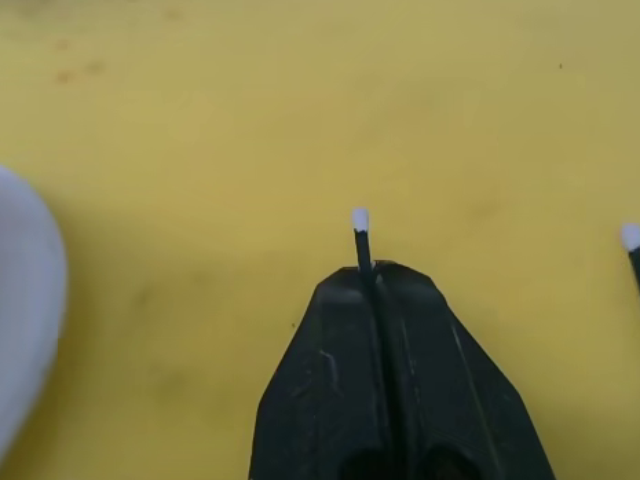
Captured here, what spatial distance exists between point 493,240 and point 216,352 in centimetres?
7.4

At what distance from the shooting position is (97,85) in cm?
19.4

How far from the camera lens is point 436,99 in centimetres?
18.1

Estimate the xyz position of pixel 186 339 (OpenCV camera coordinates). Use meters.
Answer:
(-0.030, 0.022, 0.123)

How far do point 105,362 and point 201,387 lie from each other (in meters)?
0.023

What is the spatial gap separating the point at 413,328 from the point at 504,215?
0.081 m

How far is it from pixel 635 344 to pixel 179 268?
106mm

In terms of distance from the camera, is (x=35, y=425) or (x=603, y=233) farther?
(x=603, y=233)

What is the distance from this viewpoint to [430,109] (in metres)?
0.178

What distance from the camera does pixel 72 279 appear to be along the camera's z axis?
13.4cm

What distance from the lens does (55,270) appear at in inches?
4.61

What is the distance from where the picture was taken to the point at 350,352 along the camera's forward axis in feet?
0.229

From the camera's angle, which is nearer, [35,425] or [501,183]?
[35,425]

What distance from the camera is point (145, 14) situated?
0.230 metres

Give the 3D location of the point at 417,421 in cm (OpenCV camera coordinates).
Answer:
(1.1, 2.0, 6.1)

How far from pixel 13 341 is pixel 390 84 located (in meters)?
0.139

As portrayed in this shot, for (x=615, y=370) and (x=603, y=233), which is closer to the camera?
(x=615, y=370)

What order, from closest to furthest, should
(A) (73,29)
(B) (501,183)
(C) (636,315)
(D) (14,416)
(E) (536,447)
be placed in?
1. (E) (536,447)
2. (D) (14,416)
3. (C) (636,315)
4. (B) (501,183)
5. (A) (73,29)

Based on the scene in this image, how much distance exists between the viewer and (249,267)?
0.443ft

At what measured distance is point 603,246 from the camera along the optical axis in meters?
0.135

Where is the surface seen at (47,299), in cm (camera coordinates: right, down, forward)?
(-5.6, 1.2, 11.2)

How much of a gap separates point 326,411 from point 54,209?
0.384ft

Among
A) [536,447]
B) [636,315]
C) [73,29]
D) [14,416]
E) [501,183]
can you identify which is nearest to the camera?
[536,447]
